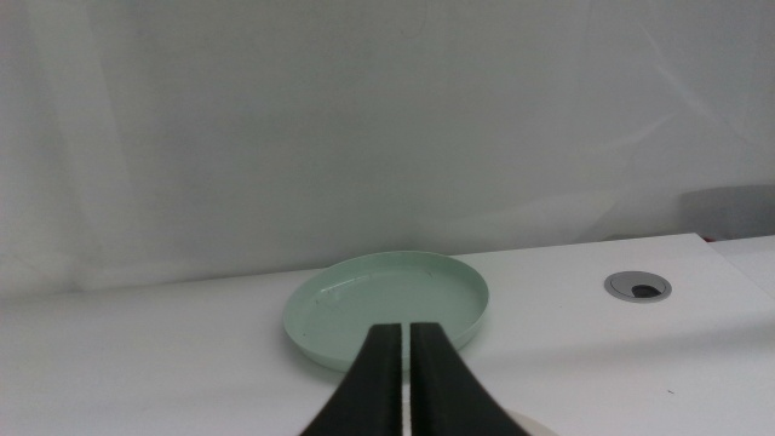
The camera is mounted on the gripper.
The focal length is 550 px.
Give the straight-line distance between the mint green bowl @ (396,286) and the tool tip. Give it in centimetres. 43.0
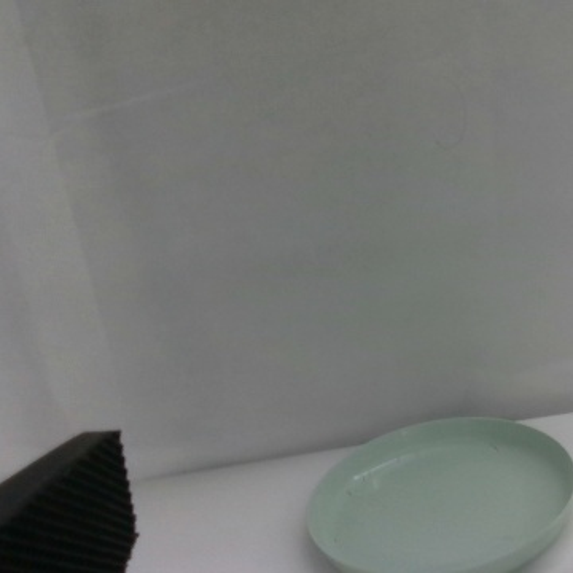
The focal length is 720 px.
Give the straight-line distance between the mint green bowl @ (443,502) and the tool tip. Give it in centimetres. 40.6
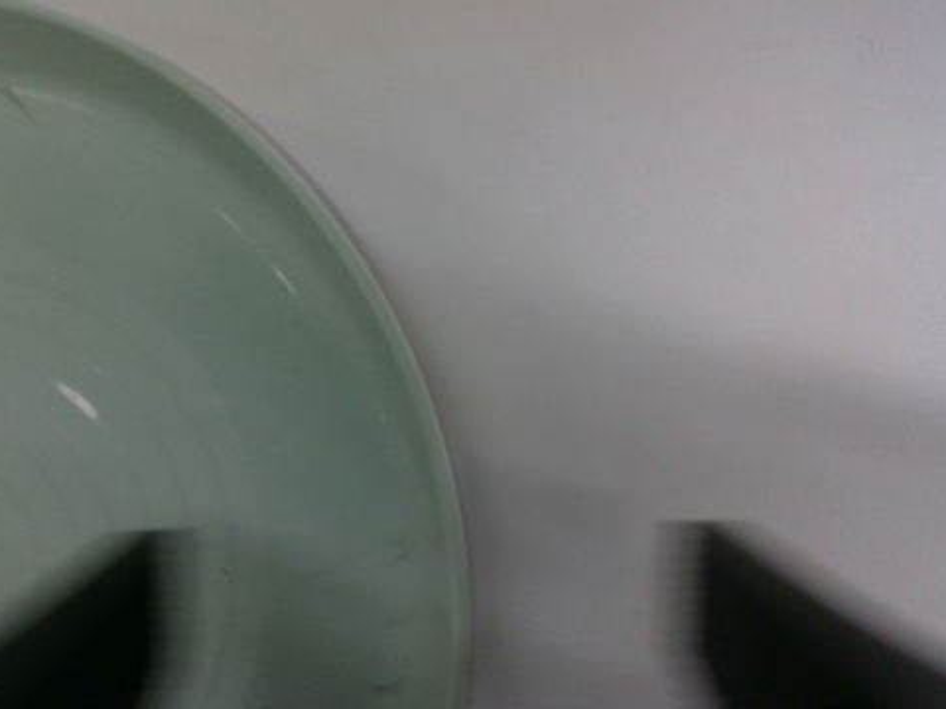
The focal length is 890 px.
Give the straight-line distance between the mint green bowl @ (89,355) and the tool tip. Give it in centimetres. 7.2
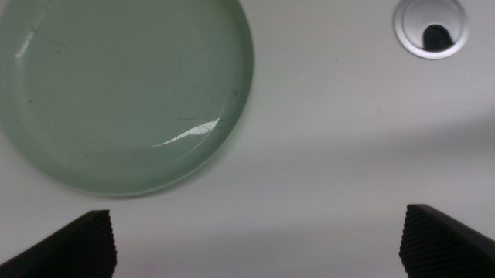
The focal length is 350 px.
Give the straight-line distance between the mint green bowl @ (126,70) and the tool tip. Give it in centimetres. 19.3
